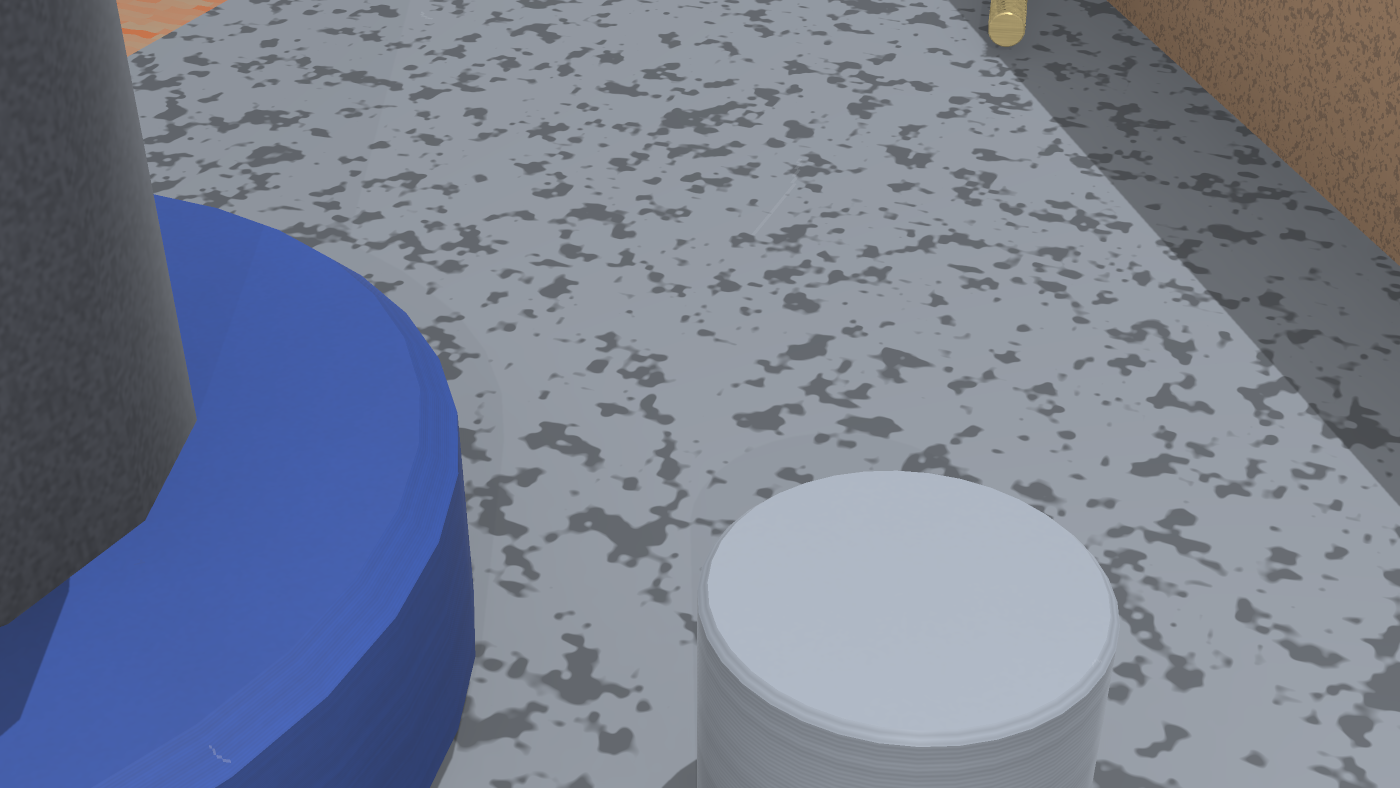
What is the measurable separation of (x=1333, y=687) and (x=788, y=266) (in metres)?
0.120

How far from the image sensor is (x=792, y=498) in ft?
0.595

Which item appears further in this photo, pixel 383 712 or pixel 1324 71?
pixel 1324 71

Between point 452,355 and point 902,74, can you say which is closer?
point 452,355

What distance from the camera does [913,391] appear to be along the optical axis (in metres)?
0.263

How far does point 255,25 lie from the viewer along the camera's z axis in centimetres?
38.6

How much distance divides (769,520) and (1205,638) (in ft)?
0.229

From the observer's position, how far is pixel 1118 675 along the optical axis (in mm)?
211

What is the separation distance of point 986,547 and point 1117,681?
4.6 centimetres

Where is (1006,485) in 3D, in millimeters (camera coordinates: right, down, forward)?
(43, 13, 243)

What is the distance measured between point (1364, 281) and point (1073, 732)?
0.160 meters

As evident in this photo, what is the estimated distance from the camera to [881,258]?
0.297m

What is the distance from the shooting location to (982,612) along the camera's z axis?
0.546ft

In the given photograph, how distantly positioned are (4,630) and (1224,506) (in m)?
0.157

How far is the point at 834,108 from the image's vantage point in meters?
0.349

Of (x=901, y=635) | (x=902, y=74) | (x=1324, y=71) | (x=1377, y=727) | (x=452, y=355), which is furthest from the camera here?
(x=902, y=74)

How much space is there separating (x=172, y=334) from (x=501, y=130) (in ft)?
0.531

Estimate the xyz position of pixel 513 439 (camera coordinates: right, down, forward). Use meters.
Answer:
(-0.027, 0.007, 0.252)

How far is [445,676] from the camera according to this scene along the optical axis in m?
0.190

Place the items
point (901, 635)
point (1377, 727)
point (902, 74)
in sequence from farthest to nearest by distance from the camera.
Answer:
point (902, 74) > point (1377, 727) > point (901, 635)

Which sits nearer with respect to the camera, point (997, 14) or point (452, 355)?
point (452, 355)

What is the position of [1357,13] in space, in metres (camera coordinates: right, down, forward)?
(0.113, -0.066, 0.299)

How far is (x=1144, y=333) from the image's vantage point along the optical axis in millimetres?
277
